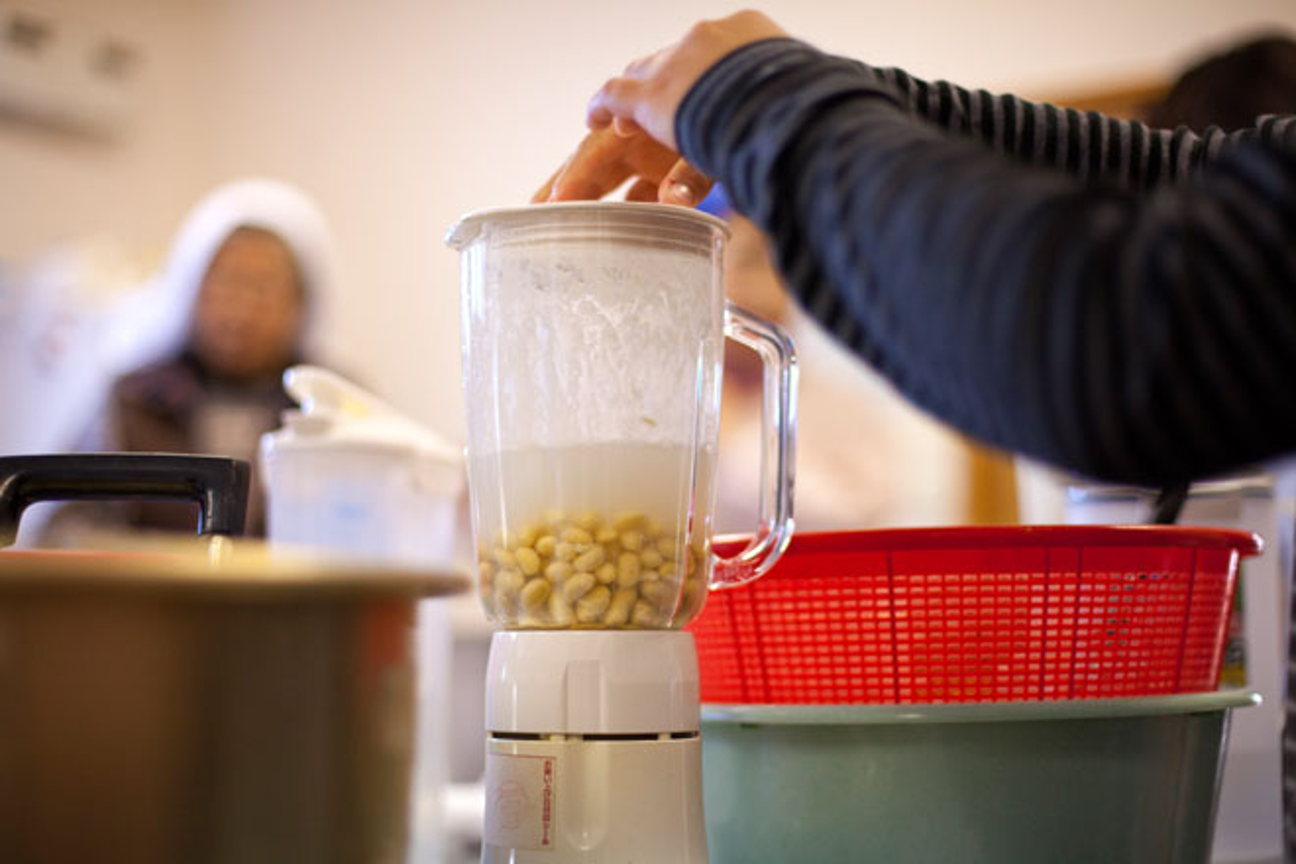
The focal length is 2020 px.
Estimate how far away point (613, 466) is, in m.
1.007
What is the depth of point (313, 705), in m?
0.707
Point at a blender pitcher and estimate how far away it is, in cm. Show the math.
Location: (605, 415)
Endpoints: (590, 203), (625, 627)
Apparent size = sqrt((625 - 590)^2 + (627 - 203)^2) = 425 px
Real size: about 21.5 cm
Depth = focal length * real size / apparent size = 2020 * 21.5 / 425 = 102.2 cm
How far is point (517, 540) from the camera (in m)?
1.009
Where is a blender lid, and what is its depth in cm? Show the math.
Location: (594, 220)
Endpoints: (450, 226), (723, 220)
Apparent size = sqrt((723 - 450)^2 + (226 - 220)^2) = 273 px
Real size: about 13.5 cm
Depth = focal length * real size / apparent size = 2020 * 13.5 / 273 = 99.9 cm
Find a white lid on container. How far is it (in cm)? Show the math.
Location: (356, 429)
Endpoints: (283, 385), (462, 464)
Apparent size = sqrt((462 - 283)^2 + (464 - 385)^2) = 196 px
Real size: about 13.5 cm
Depth = focal length * real size / apparent size = 2020 * 13.5 / 196 = 139.1 cm
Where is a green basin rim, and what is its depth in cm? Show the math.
Location: (974, 709)
Endpoints: (703, 717), (1257, 702)
Apparent size = sqrt((1257 - 703)^2 + (717 - 702)^2) = 554 px
Real size: about 27.7 cm
Depth = focal length * real size / apparent size = 2020 * 27.7 / 554 = 101.0 cm
